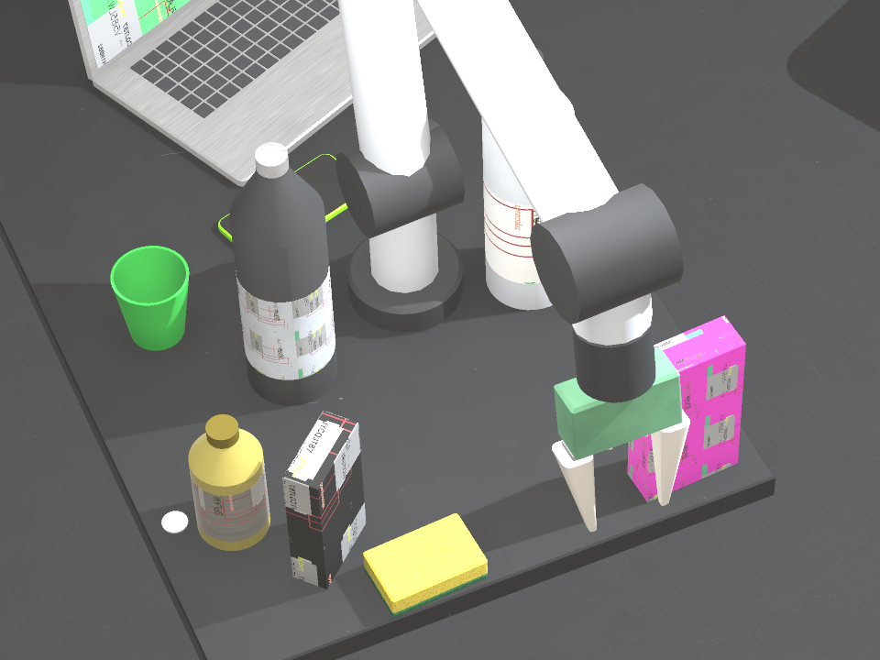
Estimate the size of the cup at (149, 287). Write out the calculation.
True size ~ 10.2 cm
Opposite edges: (149, 246), (149, 349)
Apparent size = 349 - 246 = 103 px
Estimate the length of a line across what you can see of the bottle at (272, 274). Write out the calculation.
True size ~ 8.7 cm
Opposite edges: (236, 279), (329, 268)
Apparent size = sqrt((329 - 236)**2 + (279 - 268)**2) = 94 px
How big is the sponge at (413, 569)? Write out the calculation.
True size ~ 10.3 cm
Opposite edges: (375, 586), (476, 542)
Apparent size = sqrt((476 - 375)**2 + (586 - 542)**2) = 110 px
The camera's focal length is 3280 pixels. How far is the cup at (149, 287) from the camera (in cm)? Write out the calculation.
Distance from the camera = focal length * true size / apparent size = 3280 * 10.2 / 103 = 324.8 cm
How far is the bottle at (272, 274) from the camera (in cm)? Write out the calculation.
Distance from the camera = focal length * true size / apparent size = 3280 * 8.7 / 94 = 303.6 cm
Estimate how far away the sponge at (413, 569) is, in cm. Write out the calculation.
Distance from the camera = focal length * true size / apparent size = 3280 * 10.3 / 110 = 307.1 cm
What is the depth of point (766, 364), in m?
4.34
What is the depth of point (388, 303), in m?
3.21
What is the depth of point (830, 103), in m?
4.64
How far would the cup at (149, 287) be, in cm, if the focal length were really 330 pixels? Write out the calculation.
Distance from the camera = focal length * true size / apparent size = 330 * 10.2 / 103 = 32.7 cm
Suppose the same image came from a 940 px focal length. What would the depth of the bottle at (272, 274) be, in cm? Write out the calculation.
Distance from the camera = focal length * true size / apparent size = 940 * 8.7 / 94 = 87.0 cm
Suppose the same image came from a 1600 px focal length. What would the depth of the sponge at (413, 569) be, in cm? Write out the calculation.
Distance from the camera = focal length * true size / apparent size = 1600 * 10.3 / 110 = 149.8 cm
